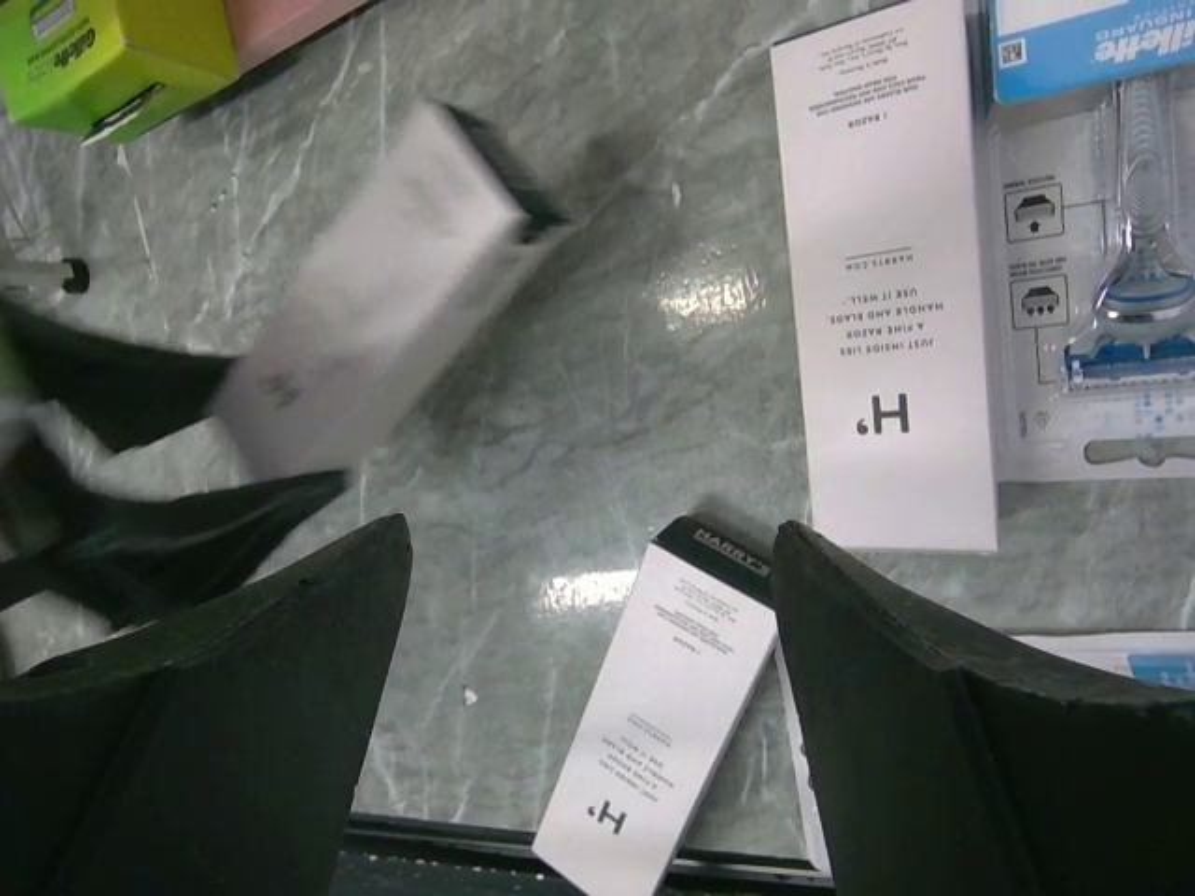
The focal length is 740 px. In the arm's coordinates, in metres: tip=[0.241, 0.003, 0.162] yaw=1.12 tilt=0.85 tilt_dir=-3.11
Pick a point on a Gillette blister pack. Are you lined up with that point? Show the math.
Gillette blister pack: at (1093, 159)
Where the gripper would land, going straight down: (787, 441)
Offset right in the picture: about 0.093 m
Offset up in the picture: about 0.095 m
Picture right, in the arm's axes = (cos(yaw), sin(yaw)) = (cos(1.12), sin(1.12)) = (0.436, 0.900)
Picture up, in the arm's axes = (-sin(yaw), cos(yaw)) = (-0.900, 0.436)
Move = offset right * picture right + offset up * picture up = 0.093 * (0.436, 0.900) + 0.095 * (-0.900, 0.436) = (-0.045, 0.125) m
Goal = tip + move = (0.241, 0.003) + (-0.045, 0.125) = (0.196, 0.128) m
Length of the move = sqrt((-0.045)^2 + 0.125^2) = 0.133 m
Lined up (within 0.02 m)? 0.133 >= 0.02, so no
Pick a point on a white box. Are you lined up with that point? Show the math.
White box: at (691, 648)
Where the gripper would land, going straight down: (787, 441)
Offset right in the picture: about -0.024 m
Offset up in the picture: about -0.076 m
Picture right, in the arm's axes = (cos(yaw), sin(yaw)) = (cos(1.12), sin(1.12)) = (0.436, 0.900)
Picture up, in the arm's axes = (-sin(yaw), cos(yaw)) = (-0.900, 0.436)
Move = offset right * picture right + offset up * picture up = -0.024 * (0.436, 0.900) + (-0.076) * (-0.900, 0.436) = (0.058, -0.055) m
Goal = tip + move = (0.241, 0.003) + (0.058, -0.055) = (0.299, -0.052) m
Length of the move = sqrt(0.058^2 + (-0.055)^2) = 0.080 m
Lined up (within 0.02 m)? 0.080 >= 0.02, so no
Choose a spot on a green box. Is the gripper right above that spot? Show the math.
Green box: at (94, 70)
Where the gripper would land, going straight down: (787, 441)
Offset right in the picture: about -0.281 m
Offset up in the picture: about 0.154 m
Picture right, in the arm's axes = (cos(yaw), sin(yaw)) = (cos(1.12), sin(1.12)) = (0.436, 0.900)
Picture up, in the arm's axes = (-sin(yaw), cos(yaw)) = (-0.900, 0.436)
Move = offset right * picture right + offset up * picture up = -0.281 * (0.436, 0.900) + 0.154 * (-0.900, 0.436) = (-0.261, -0.186) m
Goal = tip + move = (0.241, 0.003) + (-0.261, -0.186) = (-0.020, -0.183) m
Length of the move = sqrt((-0.261)^2 + (-0.186)^2) = 0.320 m
Lined up (within 0.02 m)? 0.320 >= 0.02, so no
